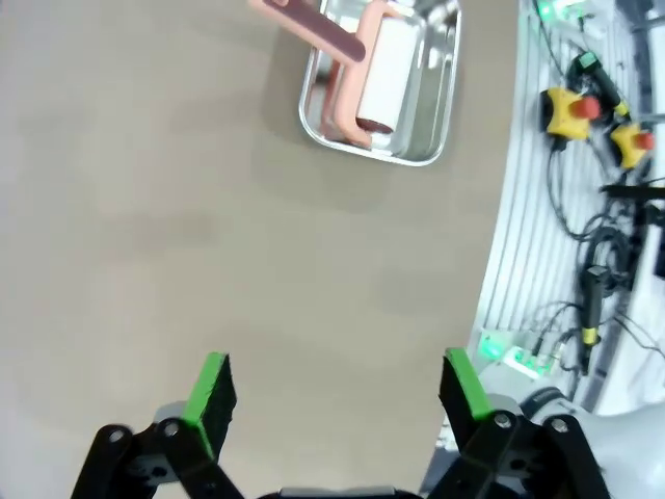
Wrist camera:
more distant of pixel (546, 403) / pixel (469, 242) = pixel (546, 403)
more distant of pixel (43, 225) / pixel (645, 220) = pixel (645, 220)
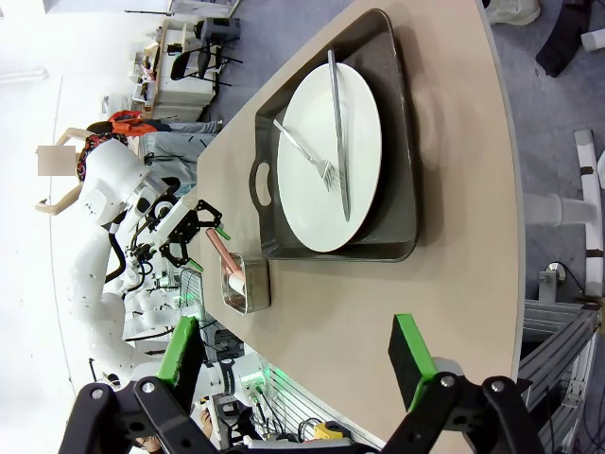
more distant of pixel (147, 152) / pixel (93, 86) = pixel (93, 86)
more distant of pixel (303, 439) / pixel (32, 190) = pixel (32, 190)
